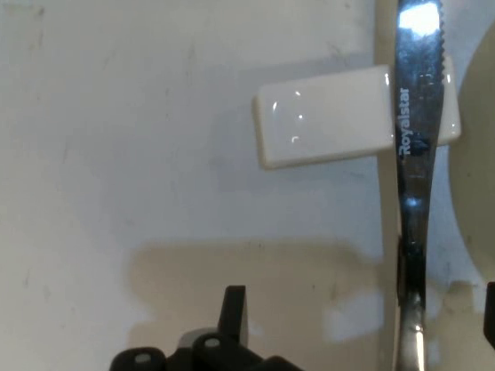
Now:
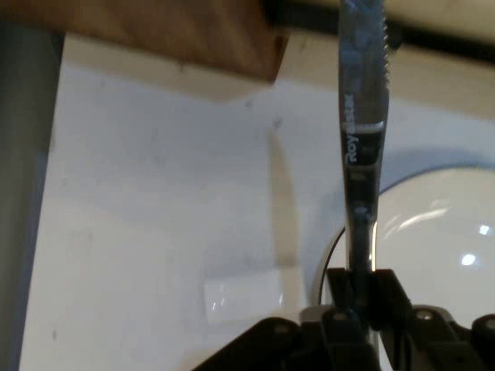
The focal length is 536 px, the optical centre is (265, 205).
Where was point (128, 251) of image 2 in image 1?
[115, 41]
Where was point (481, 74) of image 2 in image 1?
out of view
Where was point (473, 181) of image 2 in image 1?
out of view
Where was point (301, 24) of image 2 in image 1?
out of view
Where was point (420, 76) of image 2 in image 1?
out of view
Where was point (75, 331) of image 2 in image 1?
[27, 180]
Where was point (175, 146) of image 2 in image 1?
out of view
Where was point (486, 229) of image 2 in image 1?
out of view
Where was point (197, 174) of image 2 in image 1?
out of view
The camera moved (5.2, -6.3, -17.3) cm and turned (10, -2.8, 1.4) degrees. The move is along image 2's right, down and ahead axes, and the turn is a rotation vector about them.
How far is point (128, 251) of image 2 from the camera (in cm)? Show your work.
In image 1: (115, 41)
Lens distortion: small
With the camera's turn undone = (115, 41) rotated by (-10, 2.8, -1.4) degrees = (145, 144)
Parallax in y = 144 - 251 = -107 px
Pixels from centre = 144 - 205 = -61 px
Depth = (focal length · move down - pixels from centre · move ahead) / parallax = (536 · (-6.3) - (-61) · (-17.3)) / (-107) = (-3376.8 - 1055.3) / (-107) = -4432.1 / (-107) = 41.4 cm
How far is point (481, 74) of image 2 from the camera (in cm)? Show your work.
In image 1: out of view, so can't triangulate
Depth by eye ≈ 39.0 cm
